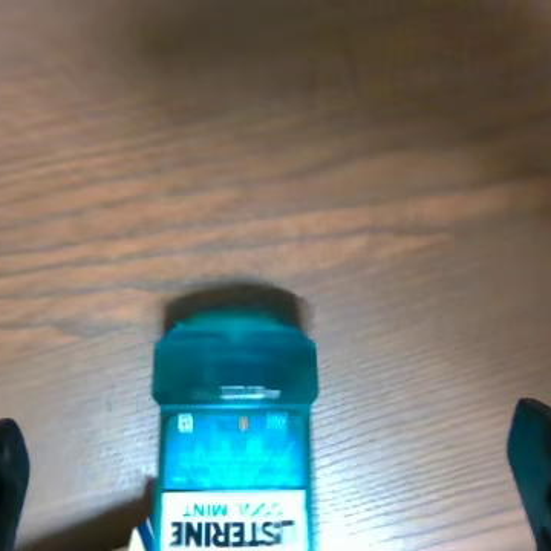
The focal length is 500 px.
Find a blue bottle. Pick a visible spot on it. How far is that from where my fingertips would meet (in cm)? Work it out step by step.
Where the fingertips would meet: pixel (252, 455), depth ≈ 9.5 cm
Blue bottle: pixel (236, 351), depth ≈ 22.5 cm
Ahead = object depth − fingertip depth = 22.5 − 9.5 = 13.0 cm
Right of the fingertips ≈ -0.8 cm
Down from the fingertips ≈ 0.0 cm
Total distance = √(ahead² + right² + down²) = √(13.0² + (-0.8)² + 0.0²) = 13.0 cm
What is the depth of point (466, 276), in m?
0.26
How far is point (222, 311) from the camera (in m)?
0.26
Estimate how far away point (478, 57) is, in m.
0.26
